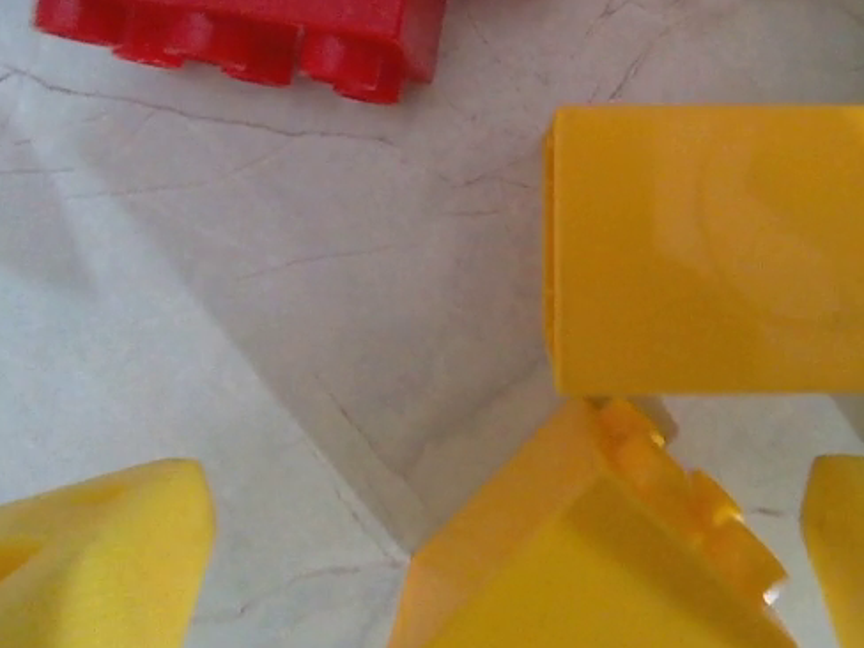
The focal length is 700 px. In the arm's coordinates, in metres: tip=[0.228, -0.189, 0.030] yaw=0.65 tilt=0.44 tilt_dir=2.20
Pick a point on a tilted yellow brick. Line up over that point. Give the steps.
Tilted yellow brick: pixel (546, 532)
Where the gripper would land: (505, 495)
Gap right in the picture ≈ 0.005 m
Gap up in the picture ≈ 0.003 m
Picture right, in the arm's axes = (cos(yaw), sin(yaw)) = (cos(0.65), sin(0.65)) = (0.796, 0.605)
Picture up, in the arm's axes = (-sin(yaw), cos(yaw)) = (-0.605, 0.796)
Move = gap right * picture right + gap up * picture up = 0.005 * (0.796, 0.605) + 0.003 * (-0.605, 0.796) = (0.002, 0.005) m
New position = tip + move = (0.228, -0.189) + (0.002, 0.005) = (0.230, -0.184) m
Distance to move = sqrt(0.002^2 + 0.005^2) = 0.005 m
Already lined up (within 0.02 m)? 0.005 < 0.02, so yes
